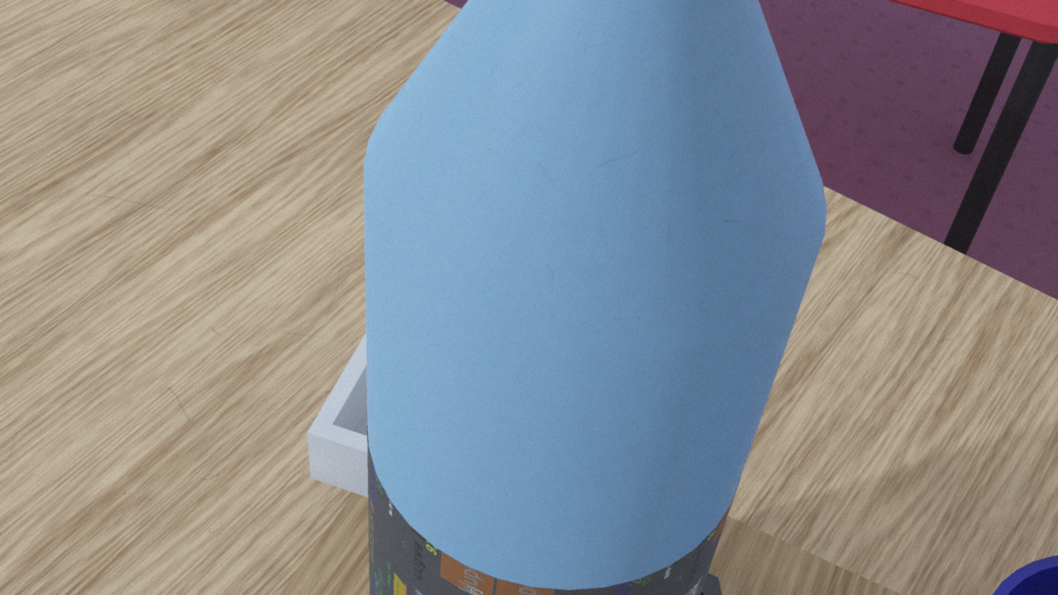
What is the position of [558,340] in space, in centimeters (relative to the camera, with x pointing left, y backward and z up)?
(-0.5, -21.4, -0.7)

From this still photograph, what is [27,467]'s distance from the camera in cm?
46.4

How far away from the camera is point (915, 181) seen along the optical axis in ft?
5.81

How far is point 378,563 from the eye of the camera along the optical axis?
1.025 ft

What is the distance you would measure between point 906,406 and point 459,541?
0.984 ft

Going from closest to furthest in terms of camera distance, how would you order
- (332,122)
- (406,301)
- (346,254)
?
(406,301) < (346,254) < (332,122)

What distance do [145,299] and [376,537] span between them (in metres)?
0.26

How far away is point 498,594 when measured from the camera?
0.28 m

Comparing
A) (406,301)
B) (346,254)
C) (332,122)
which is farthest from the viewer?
(332,122)

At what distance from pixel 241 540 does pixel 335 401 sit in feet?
0.19

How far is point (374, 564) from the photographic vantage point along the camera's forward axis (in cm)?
32.0

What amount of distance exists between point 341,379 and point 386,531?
17.9 centimetres

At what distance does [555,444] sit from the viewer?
23.4 cm

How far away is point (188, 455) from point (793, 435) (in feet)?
0.76

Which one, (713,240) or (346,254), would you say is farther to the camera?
(346,254)

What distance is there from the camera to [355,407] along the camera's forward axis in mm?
476

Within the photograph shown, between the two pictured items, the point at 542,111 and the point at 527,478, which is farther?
the point at 527,478

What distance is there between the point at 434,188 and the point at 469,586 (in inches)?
3.95

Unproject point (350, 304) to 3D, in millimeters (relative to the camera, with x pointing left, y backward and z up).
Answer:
(73, -531, -3)

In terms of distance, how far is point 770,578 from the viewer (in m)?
0.46

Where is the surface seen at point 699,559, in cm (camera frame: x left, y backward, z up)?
(-3.8, -28.9, -5.9)

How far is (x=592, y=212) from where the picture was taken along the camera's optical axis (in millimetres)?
207
